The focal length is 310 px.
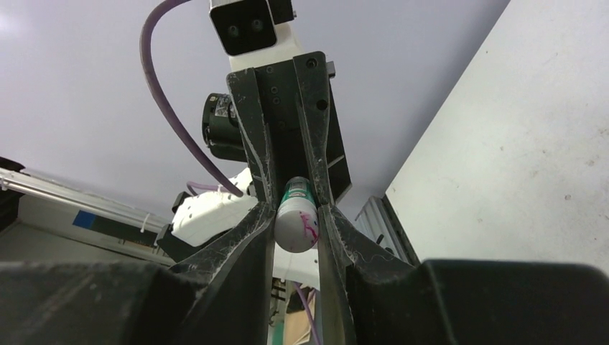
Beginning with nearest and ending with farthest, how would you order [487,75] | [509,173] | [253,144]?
[253,144]
[509,173]
[487,75]

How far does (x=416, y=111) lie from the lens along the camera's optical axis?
0.733 m

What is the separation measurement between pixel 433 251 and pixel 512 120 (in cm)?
25.6

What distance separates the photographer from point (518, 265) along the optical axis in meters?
0.033

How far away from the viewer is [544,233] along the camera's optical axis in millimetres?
386

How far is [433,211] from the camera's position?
59.8 cm

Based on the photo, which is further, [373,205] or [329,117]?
[373,205]

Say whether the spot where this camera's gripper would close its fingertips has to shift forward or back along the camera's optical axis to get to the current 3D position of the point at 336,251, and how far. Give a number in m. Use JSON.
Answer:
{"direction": "back", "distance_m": 0.062}

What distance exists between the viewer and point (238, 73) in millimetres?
221

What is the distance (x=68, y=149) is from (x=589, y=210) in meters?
0.977

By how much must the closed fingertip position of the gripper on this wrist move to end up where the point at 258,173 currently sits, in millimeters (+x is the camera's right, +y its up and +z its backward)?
(-27, 17, -68)

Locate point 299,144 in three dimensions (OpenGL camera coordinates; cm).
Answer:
(-0.2, 1.8, -20.6)

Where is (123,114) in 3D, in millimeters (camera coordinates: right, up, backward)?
(-409, 131, -706)

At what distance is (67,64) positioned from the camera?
651mm

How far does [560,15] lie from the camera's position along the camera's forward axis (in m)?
0.478

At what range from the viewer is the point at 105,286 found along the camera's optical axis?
1.23 inches

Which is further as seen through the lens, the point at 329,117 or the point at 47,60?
the point at 47,60

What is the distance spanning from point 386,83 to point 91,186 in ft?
2.537

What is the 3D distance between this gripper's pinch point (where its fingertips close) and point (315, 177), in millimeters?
33

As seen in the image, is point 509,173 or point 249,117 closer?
point 249,117

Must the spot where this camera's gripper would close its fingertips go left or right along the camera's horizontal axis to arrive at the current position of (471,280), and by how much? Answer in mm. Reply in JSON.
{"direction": "right", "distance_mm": 20}

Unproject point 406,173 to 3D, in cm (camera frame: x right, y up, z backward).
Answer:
(24.6, -0.4, -73.3)

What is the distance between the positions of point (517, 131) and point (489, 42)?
0.806 feet

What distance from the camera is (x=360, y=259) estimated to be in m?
0.080

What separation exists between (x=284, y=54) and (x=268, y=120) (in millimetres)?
62

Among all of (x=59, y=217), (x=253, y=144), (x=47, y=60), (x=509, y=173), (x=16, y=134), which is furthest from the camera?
(x=59, y=217)

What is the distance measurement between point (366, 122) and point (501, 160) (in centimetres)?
31.9
